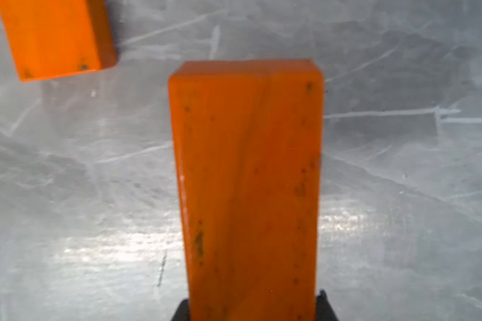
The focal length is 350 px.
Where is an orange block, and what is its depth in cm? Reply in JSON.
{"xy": [244, 107], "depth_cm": 6.7}
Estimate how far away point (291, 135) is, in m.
0.07
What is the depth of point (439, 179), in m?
0.14
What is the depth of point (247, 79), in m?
0.07
